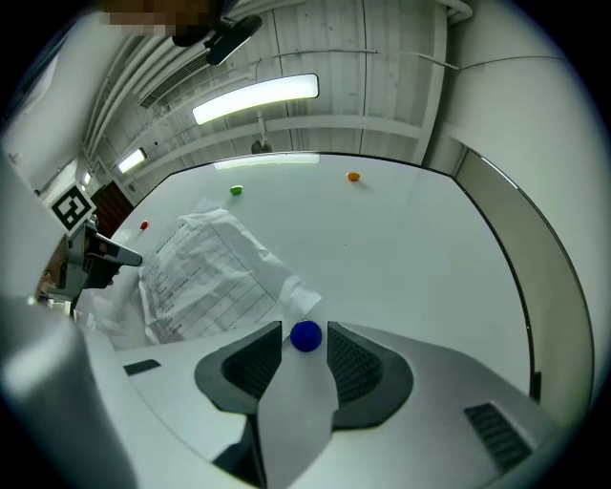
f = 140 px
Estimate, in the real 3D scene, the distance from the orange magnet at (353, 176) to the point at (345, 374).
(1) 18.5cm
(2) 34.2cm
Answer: (2) 34.2cm
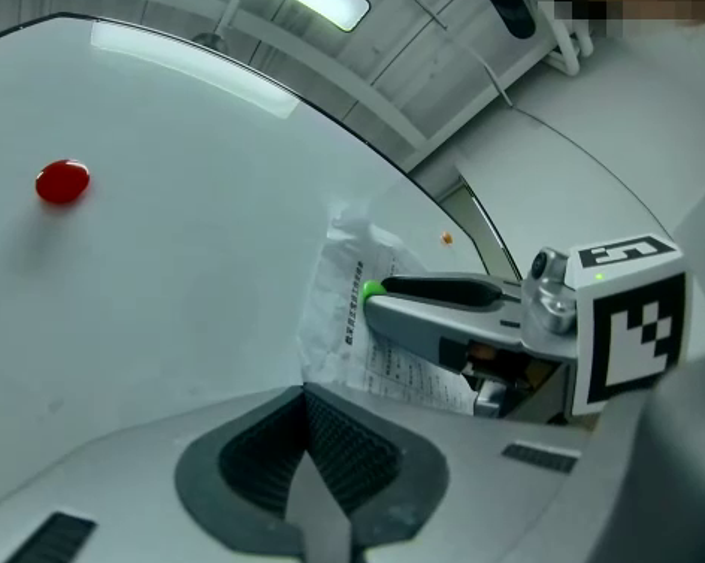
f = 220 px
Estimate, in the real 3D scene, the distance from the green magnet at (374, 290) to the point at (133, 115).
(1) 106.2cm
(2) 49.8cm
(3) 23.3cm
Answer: (3) 23.3cm
